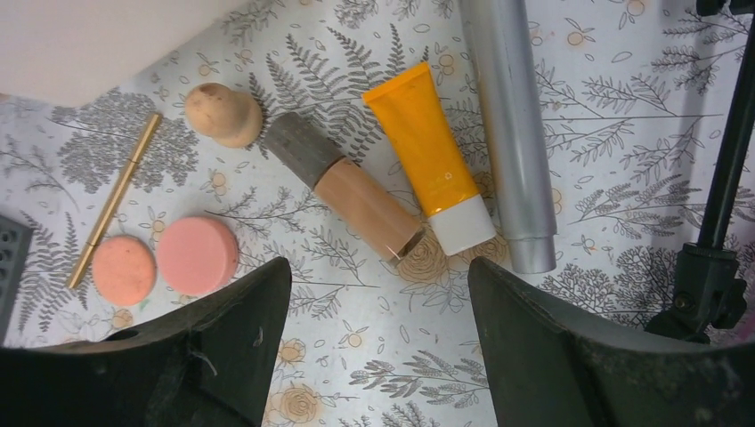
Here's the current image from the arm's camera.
The separation between the fingertips and the matte salmon-pink round disc at (x=198, y=248) measures 6.7 inches.
